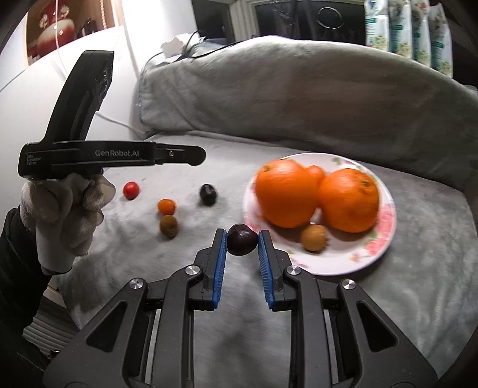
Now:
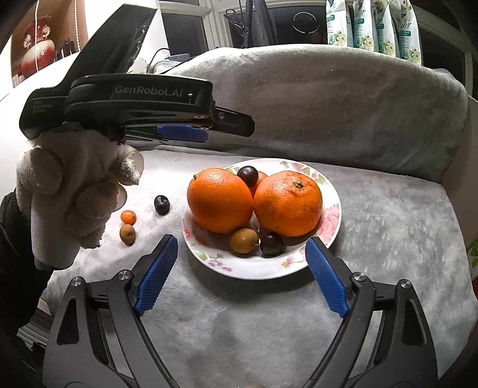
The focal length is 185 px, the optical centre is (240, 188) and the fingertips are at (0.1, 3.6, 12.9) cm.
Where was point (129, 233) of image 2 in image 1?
[173, 225]
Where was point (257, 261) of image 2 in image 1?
[328, 257]
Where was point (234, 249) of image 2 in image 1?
[305, 245]
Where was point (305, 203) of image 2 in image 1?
[372, 201]
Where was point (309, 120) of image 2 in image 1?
[358, 119]
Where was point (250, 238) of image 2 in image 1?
[320, 233]
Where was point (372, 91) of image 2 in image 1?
[416, 100]
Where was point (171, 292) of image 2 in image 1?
[232, 292]
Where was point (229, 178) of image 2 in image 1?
[301, 172]
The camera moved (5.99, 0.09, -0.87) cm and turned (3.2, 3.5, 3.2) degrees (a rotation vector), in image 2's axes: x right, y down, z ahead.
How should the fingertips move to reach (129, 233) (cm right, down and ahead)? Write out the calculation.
Same point in image 1: (173, 225)
Lens distortion: too large to triangulate
Depth by eye ≈ 21.9 cm
Right of the camera ≈ -15.4 cm
Down from the camera ≈ 6.3 cm
Offset = (right, down, depth) - fingertips = (-15.4, 6.3, 21.9) - (0.1, 3.6, 12.9) = (-15.5, 2.7, 9.0) cm
Is that point where the fingertips would close? no
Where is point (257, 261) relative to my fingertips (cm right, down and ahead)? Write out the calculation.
Same point in image 1: (328, 257)
Lens distortion: too large to triangulate
Depth by eye ≈ 16.5 cm
Right of the camera ≈ 1.7 cm
Down from the camera ≈ 7.0 cm
Offset = (right, down, depth) - fingertips = (1.7, 7.0, 16.5) - (0.1, 3.6, 12.9) = (1.6, 3.4, 3.6) cm
Is that point where the fingertips would close? no
